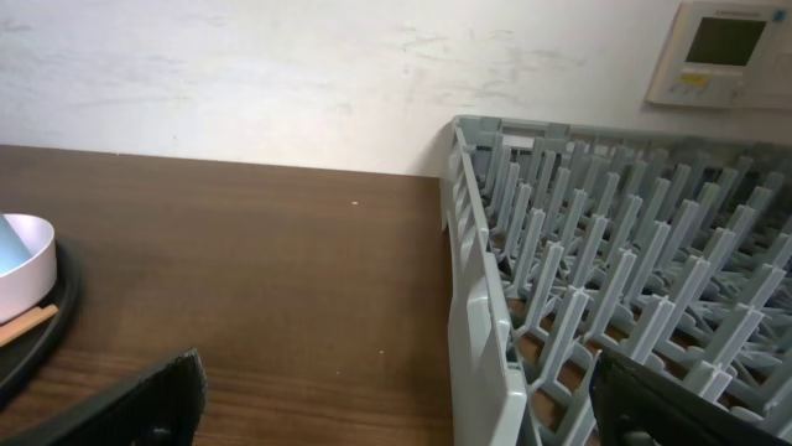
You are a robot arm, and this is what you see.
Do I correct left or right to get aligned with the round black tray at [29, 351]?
I'd say left.

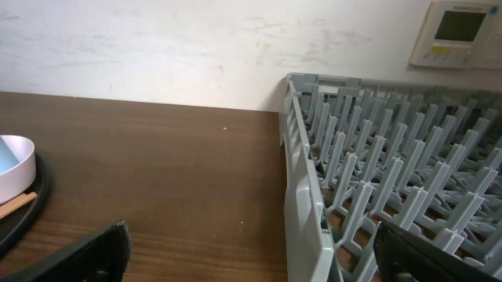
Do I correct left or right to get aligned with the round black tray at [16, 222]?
I'd say left.

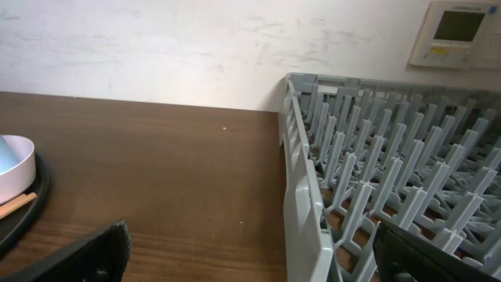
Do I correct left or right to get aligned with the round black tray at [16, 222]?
I'd say left.

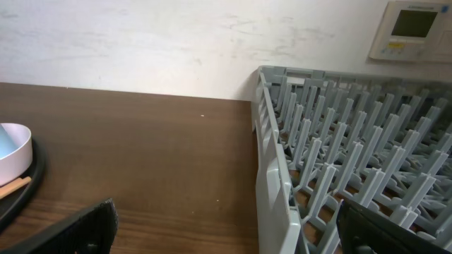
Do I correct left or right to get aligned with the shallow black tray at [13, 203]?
I'd say left.

